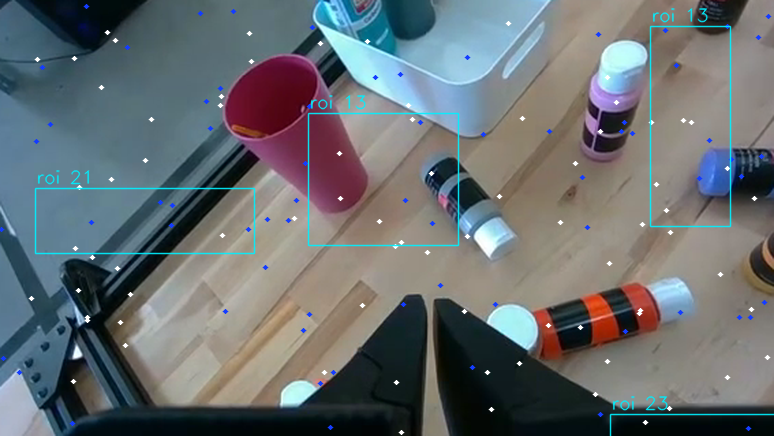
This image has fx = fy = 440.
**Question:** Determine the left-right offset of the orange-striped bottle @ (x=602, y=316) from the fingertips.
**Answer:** Right: 12.8 cm.

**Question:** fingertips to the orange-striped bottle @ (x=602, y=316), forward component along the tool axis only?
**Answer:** 15.3 cm.

